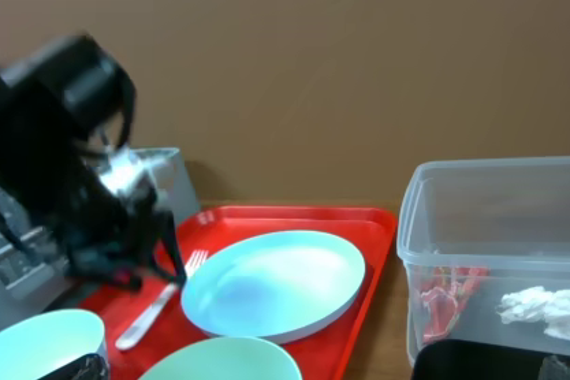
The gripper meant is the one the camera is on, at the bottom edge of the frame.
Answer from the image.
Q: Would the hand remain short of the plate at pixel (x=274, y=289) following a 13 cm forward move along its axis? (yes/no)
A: yes
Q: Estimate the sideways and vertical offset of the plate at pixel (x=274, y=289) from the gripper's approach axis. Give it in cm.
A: Aligning the claw with the plate at pixel (x=274, y=289) in the end effector's frame takes 5.2 cm to the left and 19.0 cm down.
